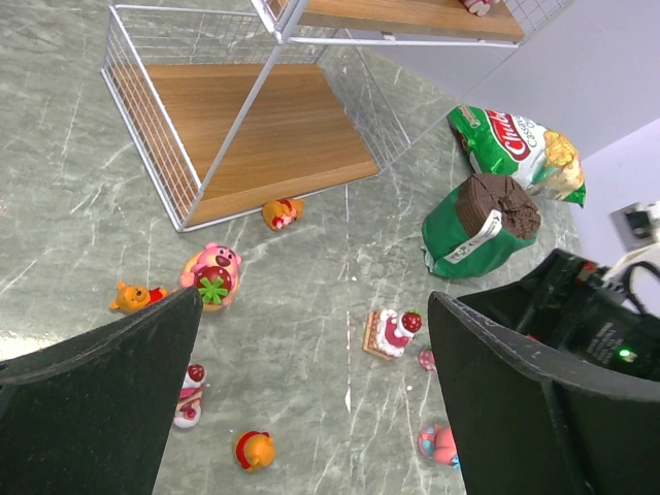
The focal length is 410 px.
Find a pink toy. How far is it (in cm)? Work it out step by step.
Position in the image: (436, 442)
Opposite edges: (433, 425), (440, 463)
Size in the image = sqrt((440 - 433)^2 + (463 - 425)^2) = 39 px
Physical size: about 4.4 cm
Depth = focal length * physical size / size in the image = 410 * 4.4 / 39 = 46.3 cm
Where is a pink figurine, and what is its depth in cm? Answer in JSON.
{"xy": [189, 406], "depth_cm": 30.9}
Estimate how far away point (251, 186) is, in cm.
44.7
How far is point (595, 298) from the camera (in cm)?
31.9
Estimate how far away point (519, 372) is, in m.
0.08
